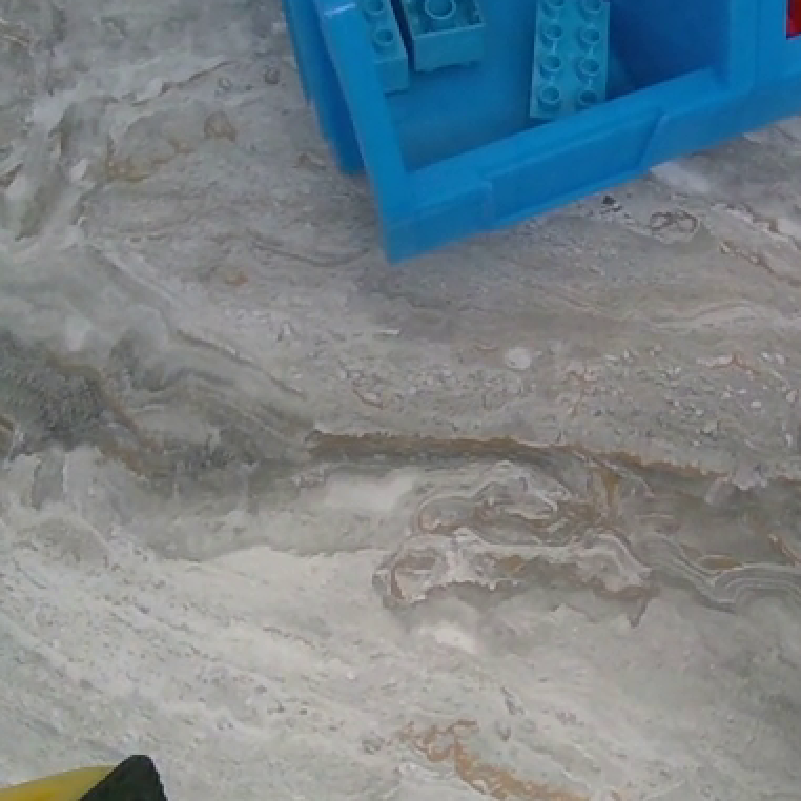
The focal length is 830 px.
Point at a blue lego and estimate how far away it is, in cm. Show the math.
Pixel: (558, 80)
Opposite edges: (535, 58), (606, 58)
Span in the image = 606 − 535 = 71 px
Physical span ≈ 3.0 cm
Depth = focal length × physical span / span in the image = 830 × 3.0 / 71 = 35.1 cm
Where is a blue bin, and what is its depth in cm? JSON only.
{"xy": [732, 55], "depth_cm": 30.0}
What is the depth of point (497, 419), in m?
0.331
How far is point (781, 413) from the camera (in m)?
0.339
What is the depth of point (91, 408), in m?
0.322
